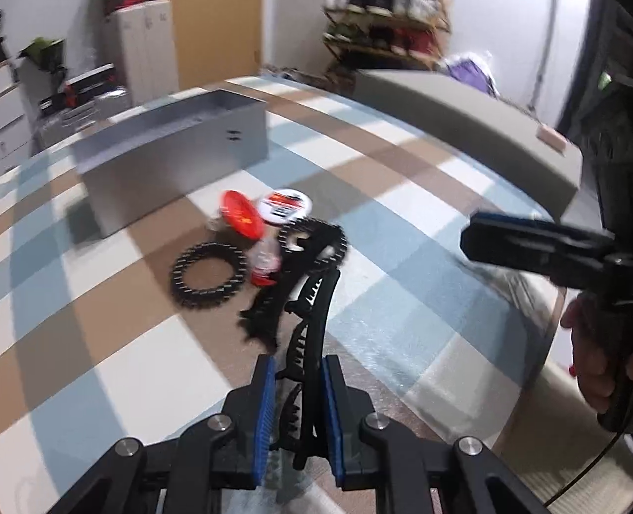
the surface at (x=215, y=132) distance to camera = 24 cm
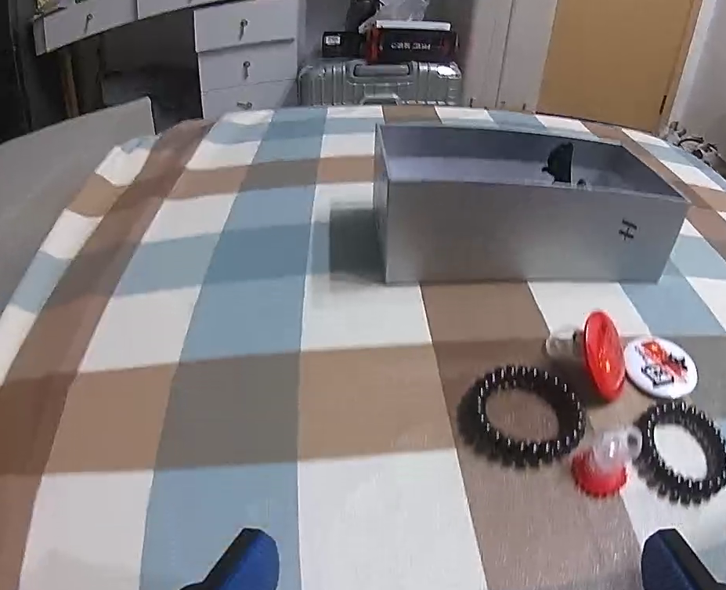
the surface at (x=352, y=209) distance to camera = 34 cm
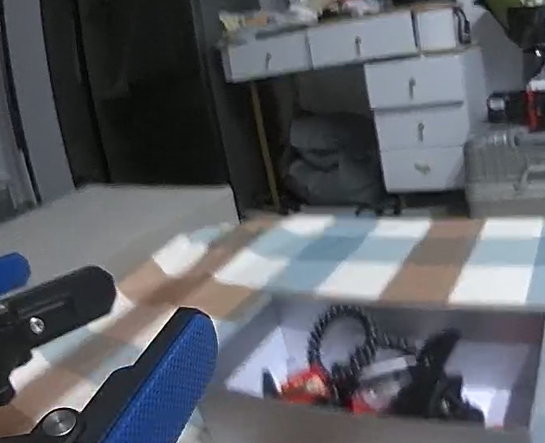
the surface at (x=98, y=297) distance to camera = 17 cm
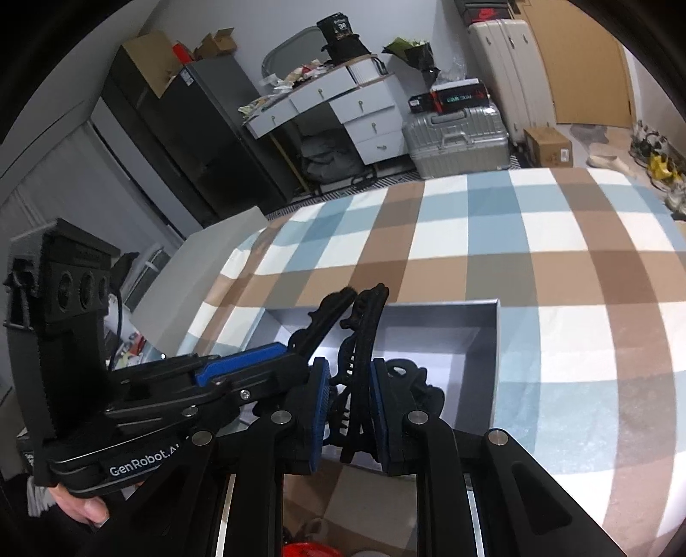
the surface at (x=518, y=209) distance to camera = 24 cm
